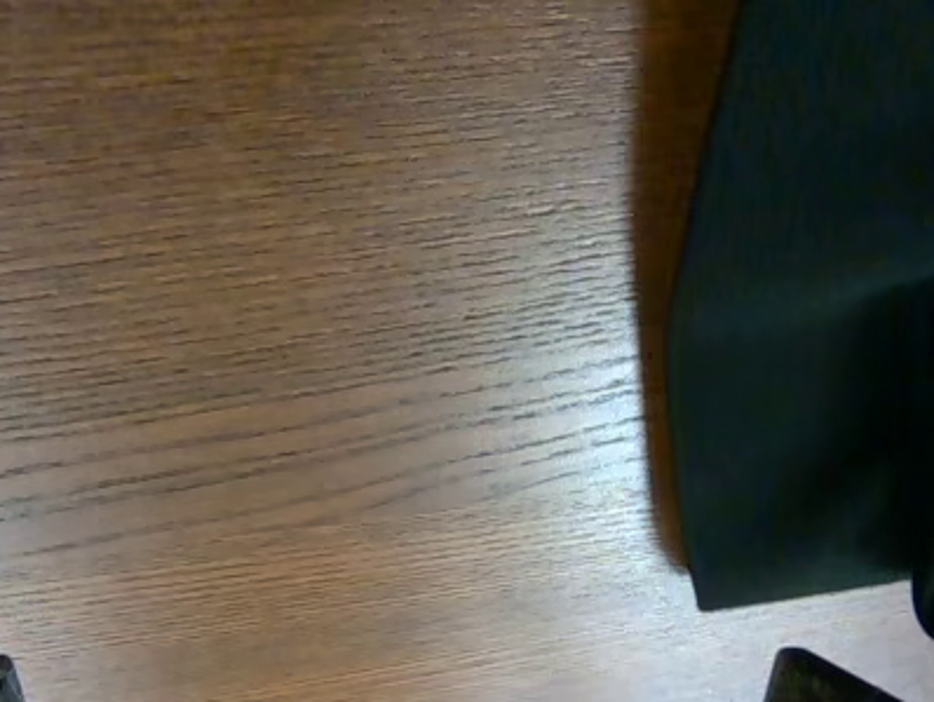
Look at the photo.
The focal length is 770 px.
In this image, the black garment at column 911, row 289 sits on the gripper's right.
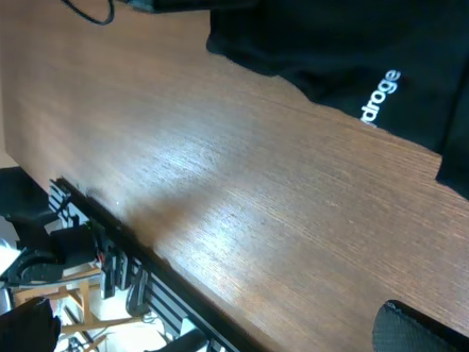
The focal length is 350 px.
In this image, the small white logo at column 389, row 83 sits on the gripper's right.
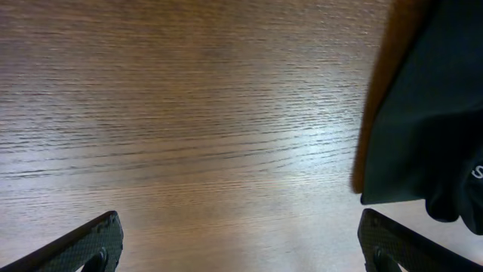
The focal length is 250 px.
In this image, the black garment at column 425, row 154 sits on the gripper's right.
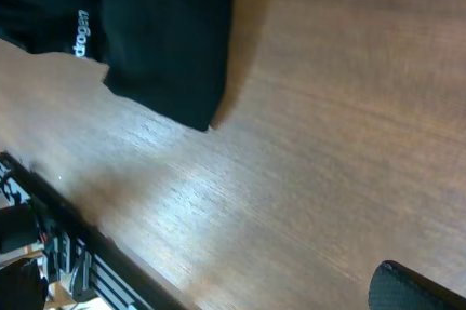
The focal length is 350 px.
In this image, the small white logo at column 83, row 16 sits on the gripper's left.
